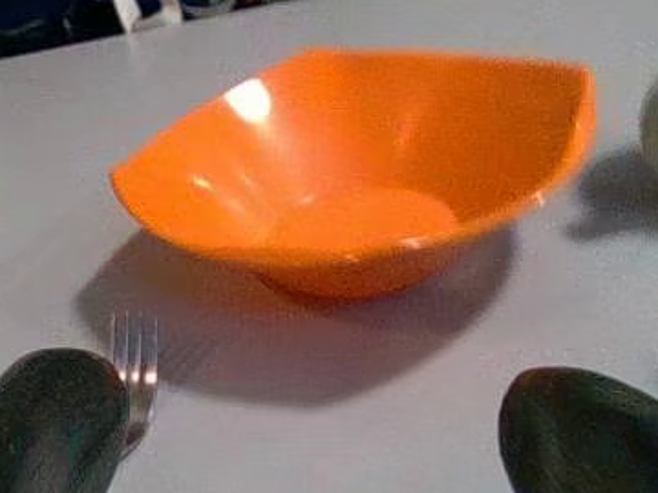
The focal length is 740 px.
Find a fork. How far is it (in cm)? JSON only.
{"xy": [136, 360], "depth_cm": 29.7}
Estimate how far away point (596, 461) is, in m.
0.08
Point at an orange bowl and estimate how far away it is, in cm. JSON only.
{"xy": [366, 163], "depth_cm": 38.0}
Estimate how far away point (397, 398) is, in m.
0.27
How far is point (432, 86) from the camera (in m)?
0.37
